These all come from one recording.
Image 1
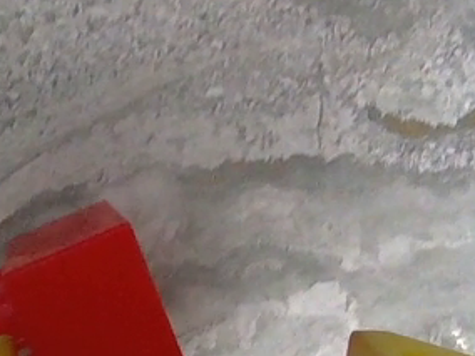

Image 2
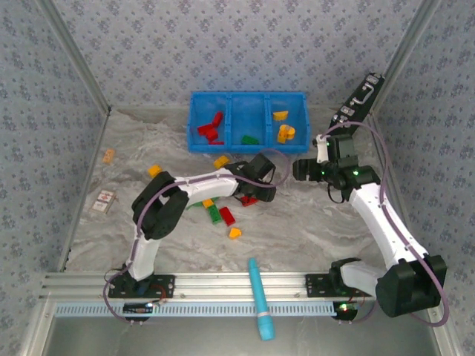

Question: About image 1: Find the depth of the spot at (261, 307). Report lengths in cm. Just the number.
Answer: 13.3

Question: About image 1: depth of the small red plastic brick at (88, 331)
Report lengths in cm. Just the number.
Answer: 9.3

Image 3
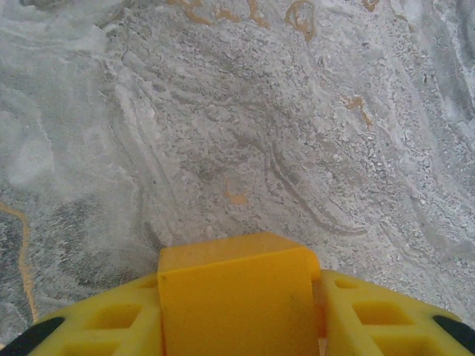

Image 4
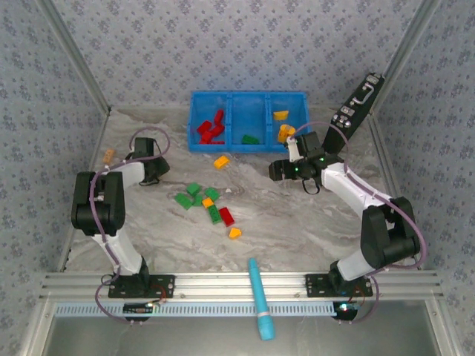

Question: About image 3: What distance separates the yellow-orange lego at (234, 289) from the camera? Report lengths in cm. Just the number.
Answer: 7.1

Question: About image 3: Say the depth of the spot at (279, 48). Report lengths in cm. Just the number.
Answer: 11.2

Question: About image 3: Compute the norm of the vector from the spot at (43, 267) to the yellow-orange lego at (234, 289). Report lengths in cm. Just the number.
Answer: 6.2

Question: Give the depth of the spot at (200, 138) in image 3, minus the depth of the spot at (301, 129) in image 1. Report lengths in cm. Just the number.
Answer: -3.0

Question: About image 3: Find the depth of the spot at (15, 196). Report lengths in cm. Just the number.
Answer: 8.8

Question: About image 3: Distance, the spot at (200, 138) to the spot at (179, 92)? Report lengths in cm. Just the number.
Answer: 1.8

